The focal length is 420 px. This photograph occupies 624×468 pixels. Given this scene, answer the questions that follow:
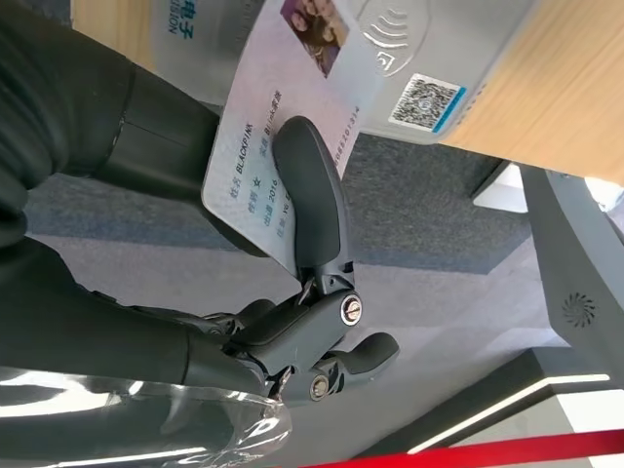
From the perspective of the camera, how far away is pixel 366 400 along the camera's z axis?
2893 mm

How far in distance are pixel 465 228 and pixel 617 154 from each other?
136.0cm

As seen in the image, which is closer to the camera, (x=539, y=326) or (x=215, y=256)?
(x=215, y=256)

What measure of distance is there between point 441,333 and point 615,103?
220.3cm

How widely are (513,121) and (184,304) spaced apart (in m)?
1.610

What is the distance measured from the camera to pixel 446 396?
316.9 cm

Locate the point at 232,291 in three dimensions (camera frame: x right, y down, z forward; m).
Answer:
(-0.312, 0.226, 1.662)

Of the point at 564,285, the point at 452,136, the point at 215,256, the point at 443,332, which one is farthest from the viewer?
the point at 443,332

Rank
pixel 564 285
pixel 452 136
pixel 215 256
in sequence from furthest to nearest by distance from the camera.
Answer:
pixel 215 256 > pixel 564 285 > pixel 452 136

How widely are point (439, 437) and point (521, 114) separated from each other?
3611 mm

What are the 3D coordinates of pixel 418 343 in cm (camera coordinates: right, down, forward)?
(59.7, 61.3, 232.3)

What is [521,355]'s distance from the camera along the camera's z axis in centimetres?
276.3

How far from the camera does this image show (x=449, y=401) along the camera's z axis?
10.633ft

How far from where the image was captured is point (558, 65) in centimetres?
20.0

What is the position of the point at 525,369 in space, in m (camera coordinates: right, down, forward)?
(1.414, 0.896, 2.729)

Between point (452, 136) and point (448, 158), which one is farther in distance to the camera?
point (448, 158)

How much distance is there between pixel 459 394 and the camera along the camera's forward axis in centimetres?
316.2

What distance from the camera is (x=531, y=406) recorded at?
8.670 ft

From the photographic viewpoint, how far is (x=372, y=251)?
1570 mm

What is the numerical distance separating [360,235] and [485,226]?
49.6 centimetres

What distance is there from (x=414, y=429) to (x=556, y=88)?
383.4 centimetres

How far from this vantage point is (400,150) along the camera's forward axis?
3.933 ft

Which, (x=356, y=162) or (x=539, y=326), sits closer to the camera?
(x=356, y=162)
